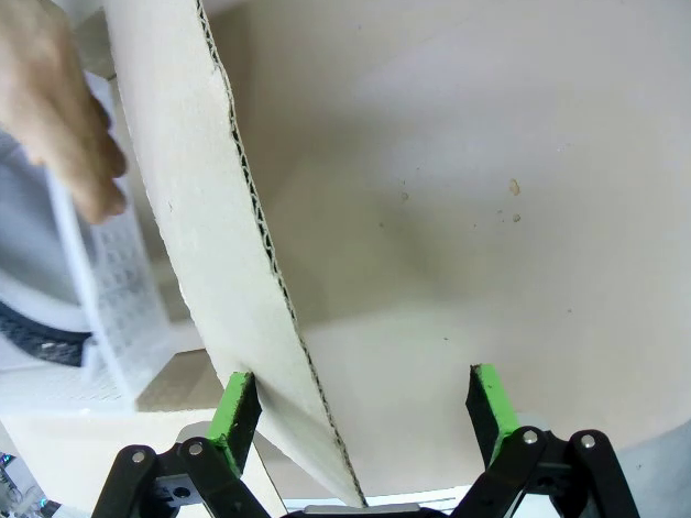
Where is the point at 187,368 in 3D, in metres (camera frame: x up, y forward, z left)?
(-0.088, 0.296, 0.127)

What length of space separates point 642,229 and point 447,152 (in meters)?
0.169

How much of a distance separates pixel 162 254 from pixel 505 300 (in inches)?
10.68

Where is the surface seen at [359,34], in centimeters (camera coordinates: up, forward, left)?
(15.1, 24.1, -0.9)

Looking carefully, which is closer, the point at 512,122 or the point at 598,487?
the point at 598,487

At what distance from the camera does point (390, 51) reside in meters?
0.242

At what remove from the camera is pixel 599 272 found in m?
0.265

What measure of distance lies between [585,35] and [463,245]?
18.3 centimetres

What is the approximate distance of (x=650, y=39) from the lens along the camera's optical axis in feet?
0.673

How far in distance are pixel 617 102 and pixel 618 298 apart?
15.3 centimetres

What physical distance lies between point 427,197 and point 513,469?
0.209 metres

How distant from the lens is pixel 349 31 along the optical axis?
0.789ft

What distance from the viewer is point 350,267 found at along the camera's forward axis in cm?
28.9

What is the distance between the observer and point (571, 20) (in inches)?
8.45

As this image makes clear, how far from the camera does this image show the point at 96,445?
0.259 meters

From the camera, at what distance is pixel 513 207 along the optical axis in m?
0.261

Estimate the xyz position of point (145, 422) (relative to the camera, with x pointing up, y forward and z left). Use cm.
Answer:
(-11.4, 23.9, 14.0)

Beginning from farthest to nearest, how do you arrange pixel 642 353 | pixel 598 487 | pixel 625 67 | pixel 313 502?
pixel 313 502
pixel 642 353
pixel 625 67
pixel 598 487

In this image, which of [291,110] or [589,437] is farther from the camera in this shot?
[291,110]

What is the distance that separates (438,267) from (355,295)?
2.52 inches

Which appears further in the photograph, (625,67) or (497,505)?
(625,67)

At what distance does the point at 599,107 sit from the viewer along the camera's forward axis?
230mm

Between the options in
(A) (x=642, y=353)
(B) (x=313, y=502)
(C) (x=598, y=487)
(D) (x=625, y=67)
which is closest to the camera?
(C) (x=598, y=487)
